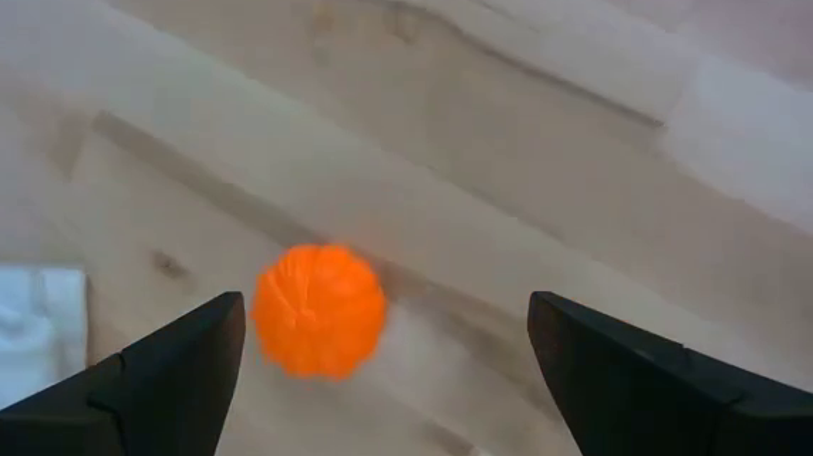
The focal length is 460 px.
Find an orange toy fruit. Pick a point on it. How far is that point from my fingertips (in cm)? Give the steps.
Where the fingertips would meet: pixel (402, 311), depth: about 10.9 cm
Orange toy fruit: pixel (319, 311), depth: about 16.1 cm
Ahead = object depth - fingertip depth = 16.1 - 10.9 = 5.2 cm
Right of the fingertips: about -2.4 cm
Down from the fingertips: about 0.9 cm
Distance = sqrt(ahead^2 + right^2 + down^2) = sqrt(5.2^2 + (-2.4)^2 + 0.9^2) = 5.8 cm
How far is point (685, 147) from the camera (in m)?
0.171
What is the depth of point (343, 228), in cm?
19.6
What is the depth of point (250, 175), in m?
0.203
